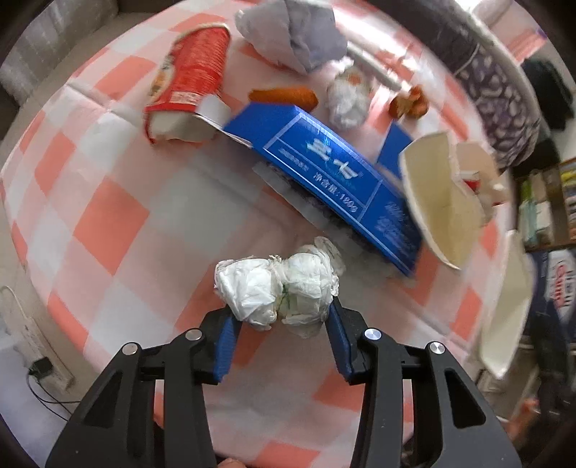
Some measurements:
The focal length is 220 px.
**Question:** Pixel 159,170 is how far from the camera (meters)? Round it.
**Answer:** 0.17 meters

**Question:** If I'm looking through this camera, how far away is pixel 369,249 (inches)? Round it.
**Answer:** 7 inches

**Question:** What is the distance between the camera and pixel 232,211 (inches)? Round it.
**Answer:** 7 inches

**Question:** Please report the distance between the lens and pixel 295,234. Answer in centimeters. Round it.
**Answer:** 18 centimeters

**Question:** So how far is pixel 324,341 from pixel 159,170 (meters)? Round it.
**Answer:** 0.21 meters

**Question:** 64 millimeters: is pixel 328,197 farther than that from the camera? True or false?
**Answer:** True

